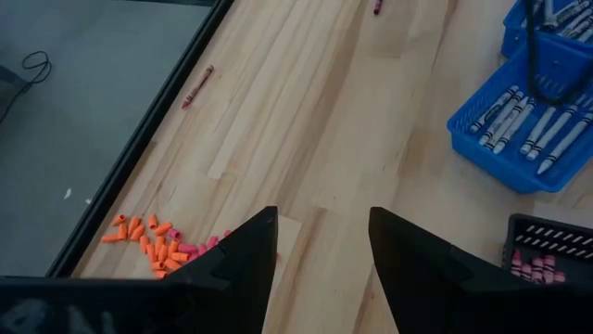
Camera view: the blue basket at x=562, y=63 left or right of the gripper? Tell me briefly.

Right!

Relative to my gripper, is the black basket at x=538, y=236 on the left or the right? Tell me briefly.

The answer is right.

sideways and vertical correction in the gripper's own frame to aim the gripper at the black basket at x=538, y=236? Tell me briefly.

It's 21.1cm right and 9.6cm down.

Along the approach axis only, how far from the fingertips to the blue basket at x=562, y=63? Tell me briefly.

About 25.0cm along the axis.

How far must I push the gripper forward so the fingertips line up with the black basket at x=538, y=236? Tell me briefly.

14.1cm or so.

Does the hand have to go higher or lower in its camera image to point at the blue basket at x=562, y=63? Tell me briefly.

Up, toward the blue basket at x=562, y=63.

